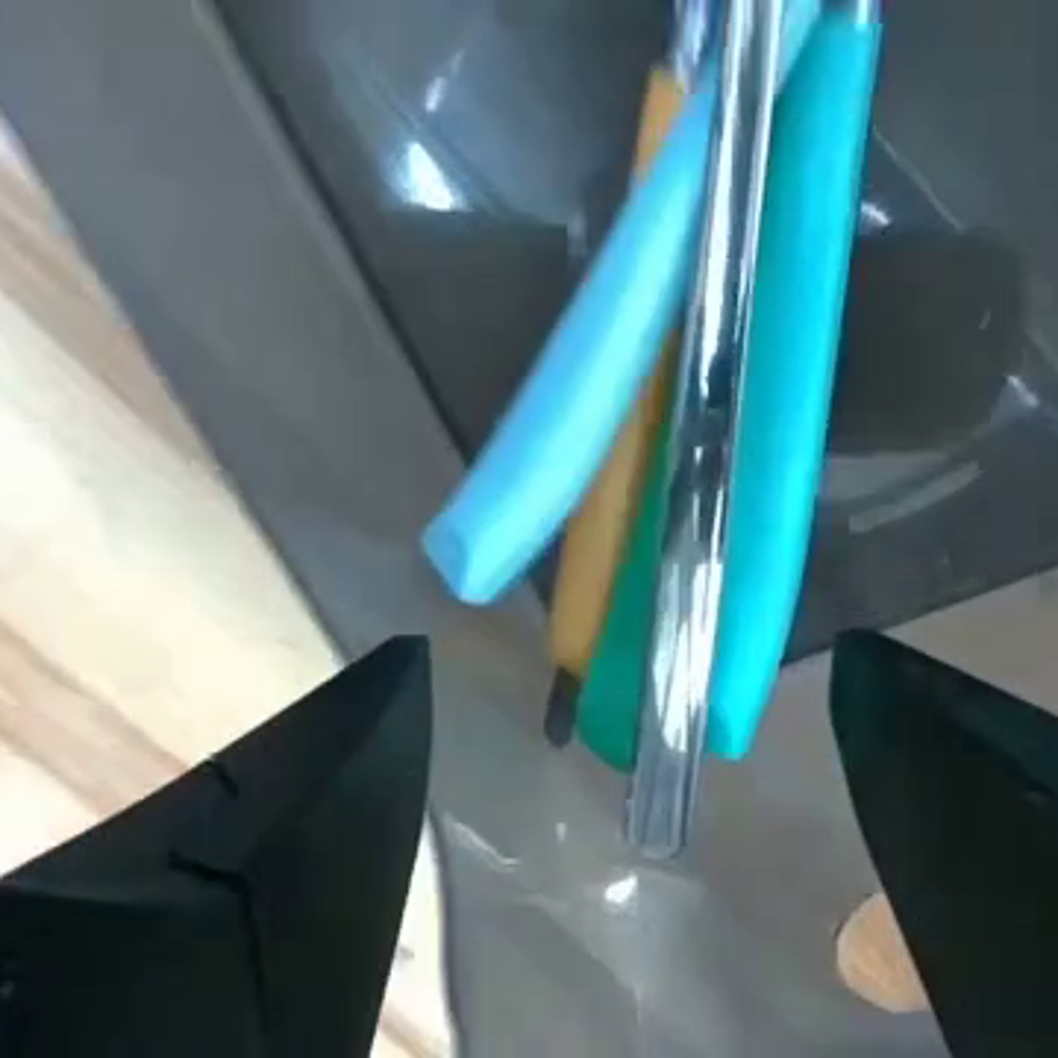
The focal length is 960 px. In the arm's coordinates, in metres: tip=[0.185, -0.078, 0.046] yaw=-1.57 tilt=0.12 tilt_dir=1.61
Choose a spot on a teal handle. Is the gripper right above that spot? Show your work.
Teal handle: at (812, 192)
Going straight down, the gripper lands at: (659, 618)
Error right in the picture ~ 0.016 m
Error up in the picture ~ 0.052 m
Picture right, in the arm's axes = (cos(yaw), sin(yaw)) = (cos(-1.57), sin(-1.57)) = (0.001, -1.000)
Picture up, in the arm's axes = (-sin(yaw), cos(yaw)) = (1.000, 0.001)
Move = error right * picture right + error up * picture up = 0.016 * (0.001, -1.000) + 0.052 * (1.000, 0.001) = (0.052, -0.016) m
Target = tip + move = (0.185, -0.078) + (0.052, -0.016) = (0.237, -0.094) m
Length of the move = sqrt(0.052**2 + (-0.016)**2) = 0.054 m
Lined up (within 0.02 m)? 0.054 >= 0.02, so no
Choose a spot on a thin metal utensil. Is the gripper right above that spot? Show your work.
Thin metal utensil: at (700, 427)
Going straight down, the gripper lands at: (659, 618)
Error right in the picture ~ 0.004 m
Error up in the picture ~ 0.025 m
Picture right, in the arm's axes = (cos(yaw), sin(yaw)) = (cos(-1.57), sin(-1.57)) = (0.001, -1.000)
Picture up, in the arm's axes = (-sin(yaw), cos(yaw)) = (1.000, 0.001)
Move = error right * picture right + error up * picture up = 0.004 * (0.001, -1.000) + 0.025 * (1.000, 0.001) = (0.025, -0.004) m
Target = tip + move = (0.185, -0.078) + (0.025, -0.004) = (0.210, -0.082) m
Length of the move = sqrt(0.025**2 + (-0.004)**2) = 0.025 m
Lined up (within 0.02 m)? 0.025 >= 0.02, so no
